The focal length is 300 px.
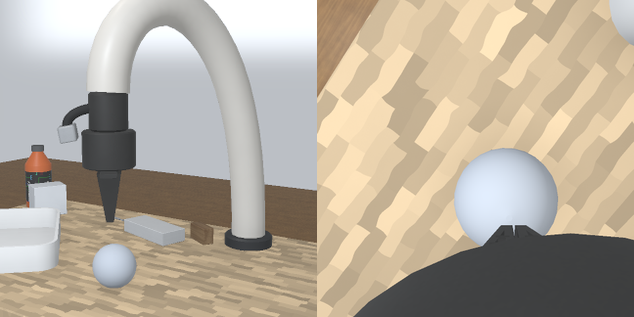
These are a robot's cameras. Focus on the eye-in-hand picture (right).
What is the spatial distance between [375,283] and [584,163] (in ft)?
0.62

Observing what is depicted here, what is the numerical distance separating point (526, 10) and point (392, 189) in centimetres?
16.1

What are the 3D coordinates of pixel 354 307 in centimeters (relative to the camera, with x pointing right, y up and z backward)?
(-9.8, -12.1, -25.4)

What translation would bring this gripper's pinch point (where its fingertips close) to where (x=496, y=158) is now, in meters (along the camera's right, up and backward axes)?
(-0.003, 0.034, -0.052)

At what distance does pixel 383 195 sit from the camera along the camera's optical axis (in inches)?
9.28

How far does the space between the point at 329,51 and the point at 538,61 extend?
1.00m

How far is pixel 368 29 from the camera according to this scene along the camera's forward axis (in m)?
0.21

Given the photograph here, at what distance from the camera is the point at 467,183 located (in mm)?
178

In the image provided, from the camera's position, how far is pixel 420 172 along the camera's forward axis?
231 millimetres

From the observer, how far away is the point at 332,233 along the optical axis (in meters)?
0.24

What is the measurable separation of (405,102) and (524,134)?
8.9 centimetres

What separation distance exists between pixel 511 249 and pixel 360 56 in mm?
218

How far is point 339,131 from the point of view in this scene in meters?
0.23

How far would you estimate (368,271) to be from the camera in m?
0.25

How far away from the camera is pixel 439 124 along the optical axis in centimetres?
22.4

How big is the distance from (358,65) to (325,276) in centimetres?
16.6

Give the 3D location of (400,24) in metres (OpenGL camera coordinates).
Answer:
(-0.052, 0.093, -0.213)

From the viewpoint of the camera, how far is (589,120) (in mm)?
219

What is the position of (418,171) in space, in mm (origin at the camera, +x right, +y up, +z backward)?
(-43, -10, -231)
